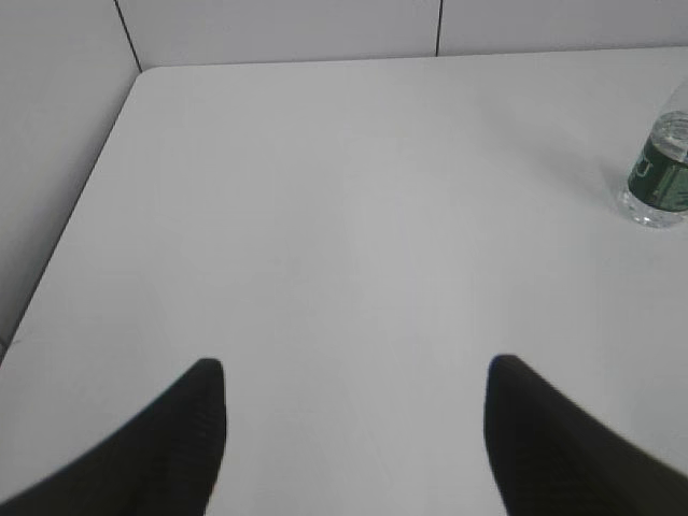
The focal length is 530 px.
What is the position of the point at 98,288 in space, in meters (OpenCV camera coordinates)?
(-0.209, 0.026, 0.455)

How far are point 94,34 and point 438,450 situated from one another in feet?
1.86

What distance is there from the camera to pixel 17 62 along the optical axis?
0.47m

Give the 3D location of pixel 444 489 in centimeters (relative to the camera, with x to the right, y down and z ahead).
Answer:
(6.2, 14.3, 33.4)

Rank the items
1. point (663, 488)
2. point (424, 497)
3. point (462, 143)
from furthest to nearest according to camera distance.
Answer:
point (462, 143), point (424, 497), point (663, 488)

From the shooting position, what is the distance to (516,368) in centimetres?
10.7

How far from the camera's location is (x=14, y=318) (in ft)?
1.52

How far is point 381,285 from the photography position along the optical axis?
44.3cm

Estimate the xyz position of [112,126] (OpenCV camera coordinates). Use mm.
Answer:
(-278, -158, 635)

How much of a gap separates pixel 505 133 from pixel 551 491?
21.05 inches

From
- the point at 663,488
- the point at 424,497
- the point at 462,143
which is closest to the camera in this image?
the point at 663,488

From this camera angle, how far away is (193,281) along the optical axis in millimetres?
455

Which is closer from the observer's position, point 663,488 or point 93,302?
point 663,488

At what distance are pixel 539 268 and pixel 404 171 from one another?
168 mm

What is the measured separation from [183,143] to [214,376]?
20.66 inches

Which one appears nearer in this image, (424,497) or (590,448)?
(590,448)

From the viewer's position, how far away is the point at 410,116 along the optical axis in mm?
601

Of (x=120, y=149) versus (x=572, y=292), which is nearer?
(x=572, y=292)

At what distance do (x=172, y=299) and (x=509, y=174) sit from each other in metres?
0.34

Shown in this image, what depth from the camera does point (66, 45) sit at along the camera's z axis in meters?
0.54

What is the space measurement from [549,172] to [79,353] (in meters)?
0.45

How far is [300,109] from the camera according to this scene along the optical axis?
0.62 metres

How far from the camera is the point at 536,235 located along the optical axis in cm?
47.2
